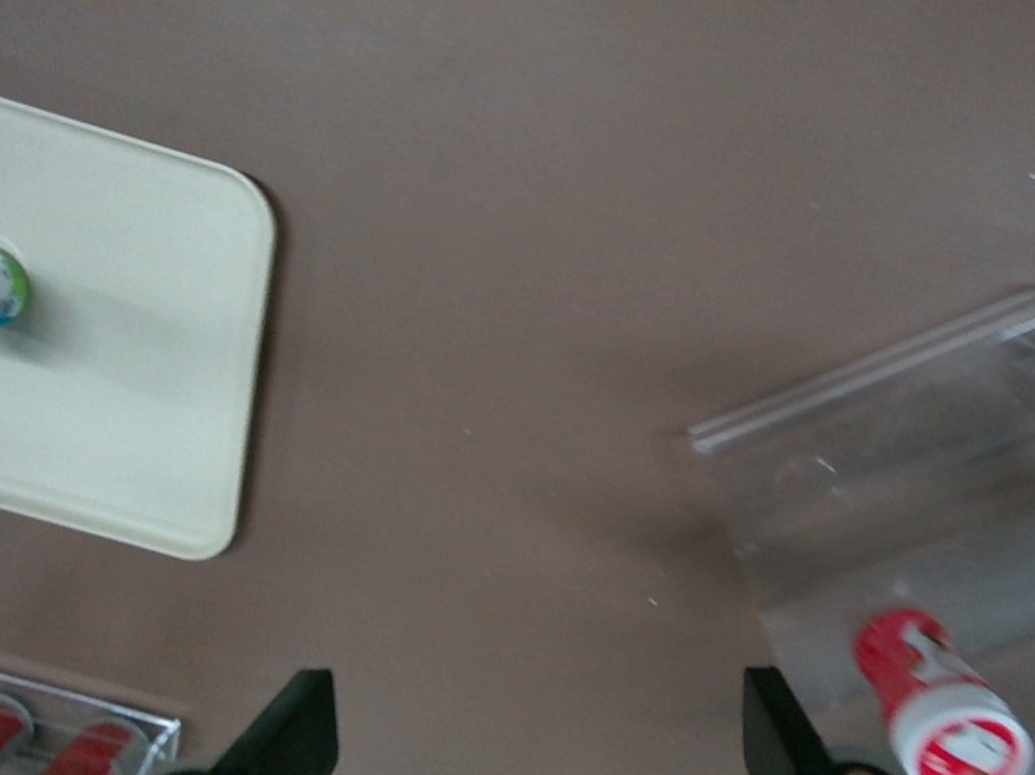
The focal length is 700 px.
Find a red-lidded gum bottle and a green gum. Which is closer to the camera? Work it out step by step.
Red-lidded gum bottle: pixel (941, 714), depth ~ 30.5 cm
Green gum: pixel (9, 288), depth ~ 42.3 cm
Compare the depths: 30.5 < 42.3
Closer: red-lidded gum bottle
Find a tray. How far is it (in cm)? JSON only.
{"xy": [125, 362], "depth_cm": 44.8}
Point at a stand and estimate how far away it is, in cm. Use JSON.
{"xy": [941, 490], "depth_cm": 45.0}
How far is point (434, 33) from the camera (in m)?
0.382
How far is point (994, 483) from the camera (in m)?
0.447
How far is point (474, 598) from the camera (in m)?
0.494
